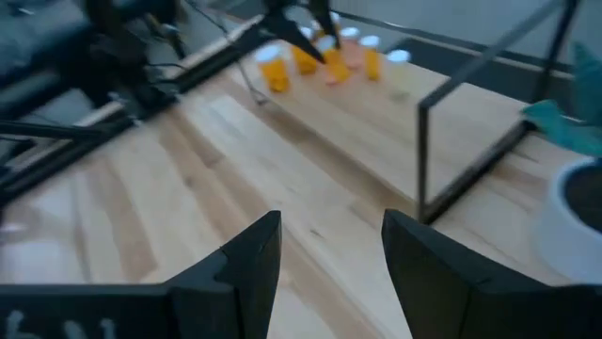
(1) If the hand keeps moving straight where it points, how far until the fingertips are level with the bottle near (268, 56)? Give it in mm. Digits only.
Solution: 437
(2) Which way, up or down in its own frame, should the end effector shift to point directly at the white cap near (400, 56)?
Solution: up
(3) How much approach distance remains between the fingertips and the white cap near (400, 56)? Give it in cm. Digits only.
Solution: 33.5
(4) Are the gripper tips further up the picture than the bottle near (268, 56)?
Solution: no
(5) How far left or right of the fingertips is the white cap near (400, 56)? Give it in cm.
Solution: 11.4 right
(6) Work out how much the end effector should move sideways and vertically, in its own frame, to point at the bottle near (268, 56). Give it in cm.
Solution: 7.2 left, then 5.6 up
